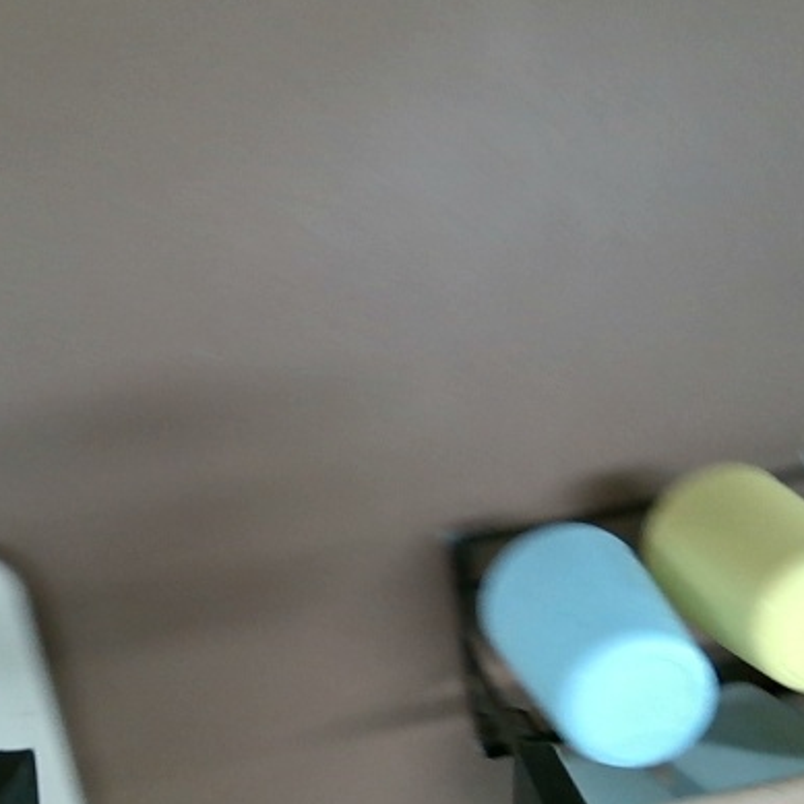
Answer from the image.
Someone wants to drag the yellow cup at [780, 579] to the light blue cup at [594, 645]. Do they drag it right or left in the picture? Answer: left
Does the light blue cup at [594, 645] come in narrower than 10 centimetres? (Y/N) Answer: Y.
